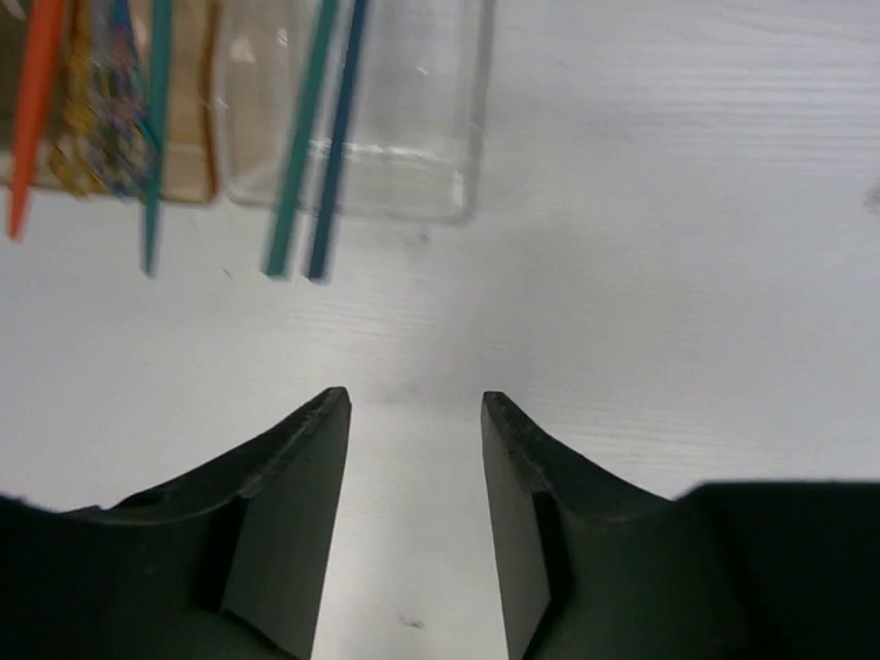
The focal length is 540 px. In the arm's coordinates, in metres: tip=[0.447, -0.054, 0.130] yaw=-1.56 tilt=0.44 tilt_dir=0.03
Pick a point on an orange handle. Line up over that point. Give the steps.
Orange handle: pixel (37, 103)
Spot straight below the gripper: (426, 274)
Error right in the image ≈ -0.117 m
Error up in the image ≈ 0.074 m
Image right, in the arm's axes = (cos(yaw), sin(yaw)) = (cos(-1.56), sin(-1.56)) = (0.011, -1.000)
Image up, in the arm's axes = (-sin(yaw), cos(yaw)) = (1.000, 0.011)
Move = error right · image right + error up · image up = -0.117 · (0.011, -1.000) + 0.074 · (1.000, 0.011) = (0.073, 0.118) m
New position = tip + move = (0.447, -0.054) + (0.073, 0.118) = (0.520, 0.064) m
Distance to move = √(0.073² + 0.118²) = 0.139 m
Lined up already (within 0.02 m)? 0.139 ≥ 0.02, so no
